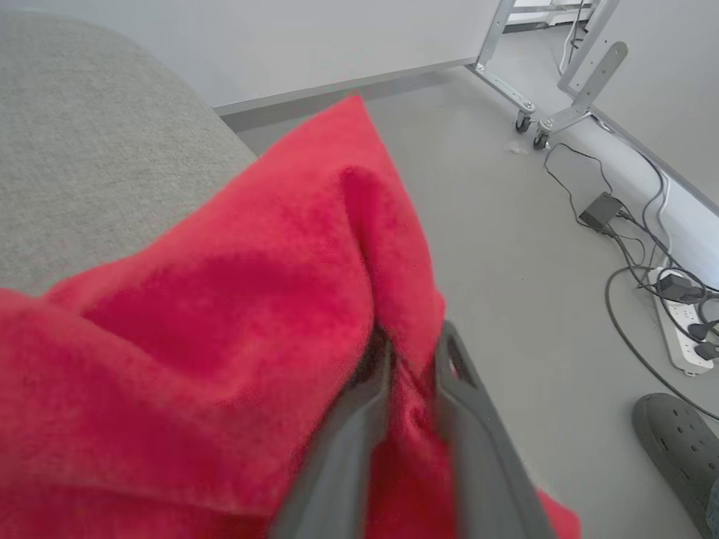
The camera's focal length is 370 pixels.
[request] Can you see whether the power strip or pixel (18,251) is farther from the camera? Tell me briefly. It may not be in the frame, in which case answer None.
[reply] It would be the power strip.
